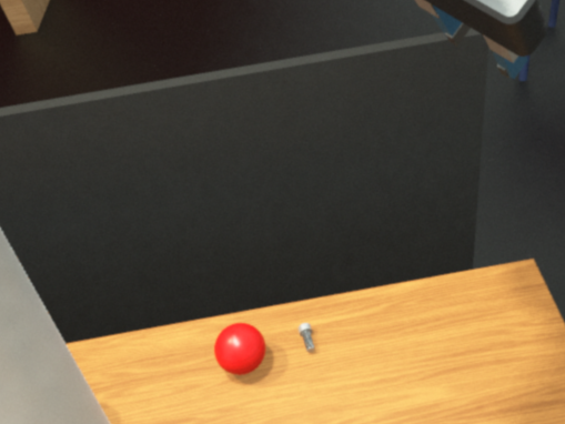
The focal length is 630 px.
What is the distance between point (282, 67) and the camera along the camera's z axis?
82.8 cm

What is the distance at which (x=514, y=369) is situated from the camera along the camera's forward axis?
2.154ft

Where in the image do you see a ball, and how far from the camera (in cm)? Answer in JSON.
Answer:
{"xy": [240, 349], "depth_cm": 67.8}

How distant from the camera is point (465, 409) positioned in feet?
2.085

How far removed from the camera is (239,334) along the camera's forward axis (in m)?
0.685

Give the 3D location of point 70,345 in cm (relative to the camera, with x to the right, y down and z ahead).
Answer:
(-25.5, 16.2, 78.7)

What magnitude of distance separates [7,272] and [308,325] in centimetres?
47.9

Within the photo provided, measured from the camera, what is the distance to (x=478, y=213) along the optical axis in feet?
5.591

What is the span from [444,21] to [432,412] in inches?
15.30

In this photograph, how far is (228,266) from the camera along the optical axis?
1088 millimetres

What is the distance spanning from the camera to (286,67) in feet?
2.711

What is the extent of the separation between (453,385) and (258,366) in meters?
0.214

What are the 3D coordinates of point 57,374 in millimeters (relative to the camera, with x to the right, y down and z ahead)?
(-112, 81, 326)

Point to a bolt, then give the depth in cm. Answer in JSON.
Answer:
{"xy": [306, 336], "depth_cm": 72.0}

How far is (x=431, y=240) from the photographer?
1083 millimetres
